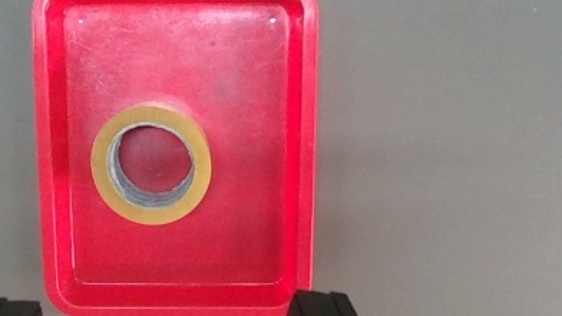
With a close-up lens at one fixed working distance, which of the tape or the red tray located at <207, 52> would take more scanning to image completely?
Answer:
the red tray
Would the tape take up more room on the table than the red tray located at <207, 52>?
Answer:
no
